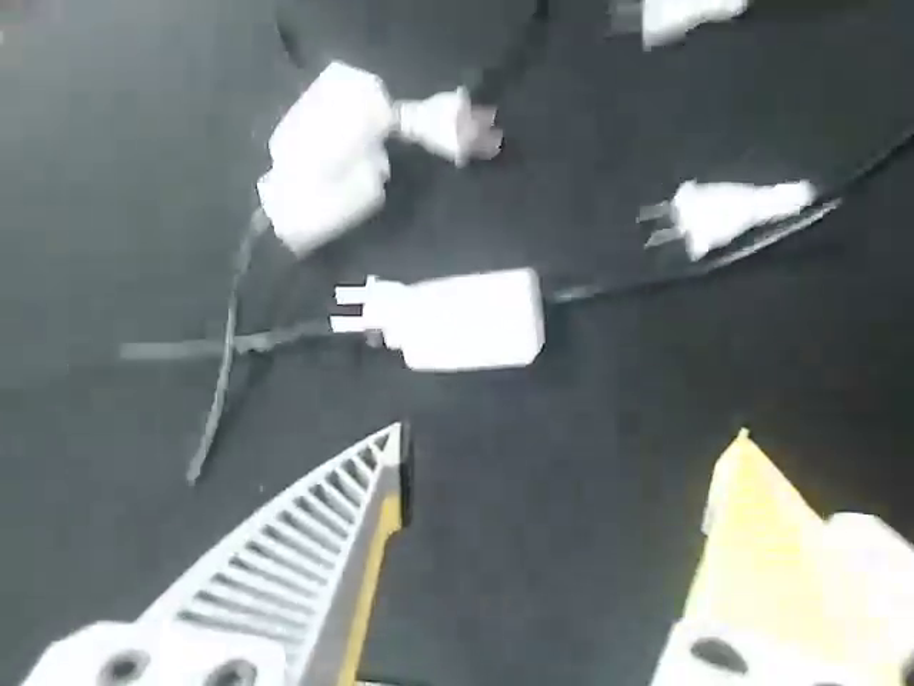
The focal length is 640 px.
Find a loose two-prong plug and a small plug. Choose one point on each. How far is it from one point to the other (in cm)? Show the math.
Loose two-prong plug: pixel (736, 210), depth ≈ 22.1 cm
Small plug: pixel (446, 127), depth ≈ 25.8 cm
Offset across the image ≈ 10.8 cm
Depth offset = 25.8 − 22.1 = 3.7 cm
Distance = √(offset across the image² + depth offset²) = √(10.8² + 3.7²) = 11.4 cm
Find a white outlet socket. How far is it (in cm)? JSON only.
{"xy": [326, 156], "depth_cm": 25.5}
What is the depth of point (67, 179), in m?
0.329
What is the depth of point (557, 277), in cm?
23.5
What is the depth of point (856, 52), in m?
0.230
